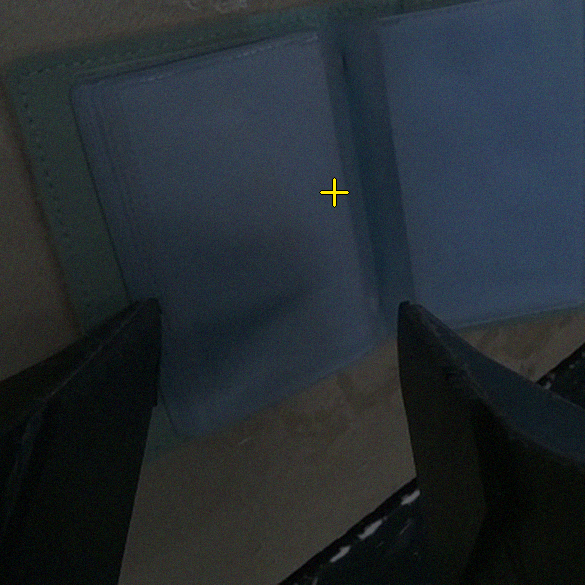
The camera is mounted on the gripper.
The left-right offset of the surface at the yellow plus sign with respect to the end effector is 1.5 cm right.
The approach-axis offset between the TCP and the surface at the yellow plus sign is 3.6 cm.
